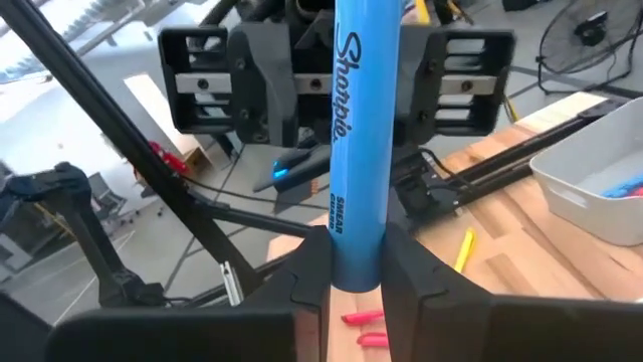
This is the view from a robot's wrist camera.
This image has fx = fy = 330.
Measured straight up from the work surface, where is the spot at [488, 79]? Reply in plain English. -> The spot at [488, 79] is 320 mm above the work surface.
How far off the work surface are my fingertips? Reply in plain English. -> The fingertips are 328 mm off the work surface.
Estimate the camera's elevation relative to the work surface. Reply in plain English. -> The lens's height over the work surface is 393 mm.
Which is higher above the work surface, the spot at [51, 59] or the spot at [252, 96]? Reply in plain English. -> The one that's higher is the spot at [51, 59].
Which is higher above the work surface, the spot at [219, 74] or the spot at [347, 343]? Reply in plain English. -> The one that's higher is the spot at [219, 74].
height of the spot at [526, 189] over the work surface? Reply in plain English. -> Relative to the work surface, the height of the spot at [526, 189] is 0 mm.
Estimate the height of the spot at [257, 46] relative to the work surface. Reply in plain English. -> Relative to the work surface, the height of the spot at [257, 46] is 391 mm.
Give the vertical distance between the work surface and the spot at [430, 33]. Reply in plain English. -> The spot at [430, 33] is 358 mm above the work surface.
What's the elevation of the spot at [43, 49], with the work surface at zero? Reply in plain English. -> Measured up from the work surface, the spot at [43, 49] is at 527 mm.
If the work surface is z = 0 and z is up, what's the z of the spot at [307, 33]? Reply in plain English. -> Relative to the work surface, the height of the spot at [307, 33] is 384 mm.
